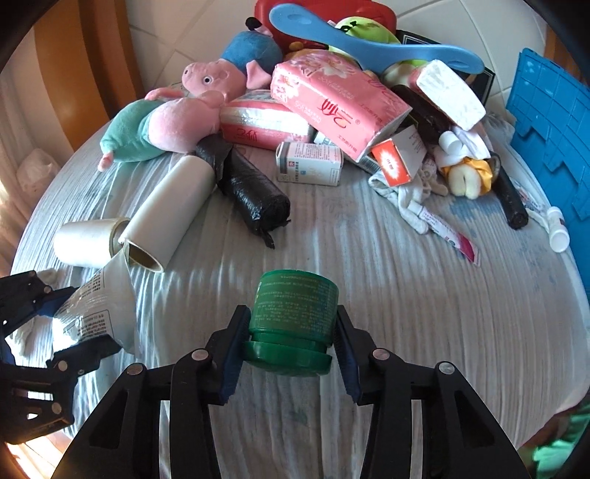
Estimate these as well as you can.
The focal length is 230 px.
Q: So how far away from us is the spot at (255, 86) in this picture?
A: 30.0 cm.
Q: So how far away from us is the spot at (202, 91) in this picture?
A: 28.9 cm.
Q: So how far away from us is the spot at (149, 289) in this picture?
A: 15.7 cm.
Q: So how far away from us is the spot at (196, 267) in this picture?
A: 16.8 cm.
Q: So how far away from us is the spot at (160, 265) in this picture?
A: 14.6 cm.
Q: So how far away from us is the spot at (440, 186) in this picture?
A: 21.0 cm.
